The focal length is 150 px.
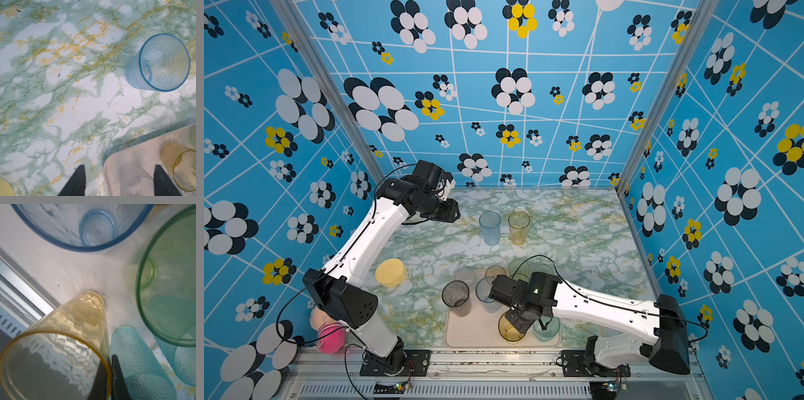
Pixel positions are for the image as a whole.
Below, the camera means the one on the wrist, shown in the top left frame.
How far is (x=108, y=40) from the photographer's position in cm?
34.2

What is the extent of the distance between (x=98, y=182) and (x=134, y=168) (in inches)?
3.83

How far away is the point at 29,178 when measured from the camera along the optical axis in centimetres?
34.6

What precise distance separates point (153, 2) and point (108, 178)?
410 mm

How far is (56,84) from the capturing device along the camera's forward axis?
0.343m

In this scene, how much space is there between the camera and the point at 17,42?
340 mm

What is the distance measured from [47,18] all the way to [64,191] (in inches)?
13.81

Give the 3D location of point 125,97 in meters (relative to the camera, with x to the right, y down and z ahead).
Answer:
(0.068, -0.003, 0.345)

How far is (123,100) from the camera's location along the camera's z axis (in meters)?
0.345

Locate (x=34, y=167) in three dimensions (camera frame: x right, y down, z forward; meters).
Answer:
(-0.131, 0.137, 0.346)

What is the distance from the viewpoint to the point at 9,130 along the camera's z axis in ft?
1.128

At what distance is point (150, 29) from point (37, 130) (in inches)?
13.47

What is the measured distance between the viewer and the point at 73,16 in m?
0.340

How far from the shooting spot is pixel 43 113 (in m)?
0.344

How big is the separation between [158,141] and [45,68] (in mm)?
305

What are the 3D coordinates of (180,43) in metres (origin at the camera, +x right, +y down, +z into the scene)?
(0.127, -0.079, 0.205)

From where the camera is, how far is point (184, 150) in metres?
0.269

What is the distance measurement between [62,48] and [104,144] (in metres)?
0.227
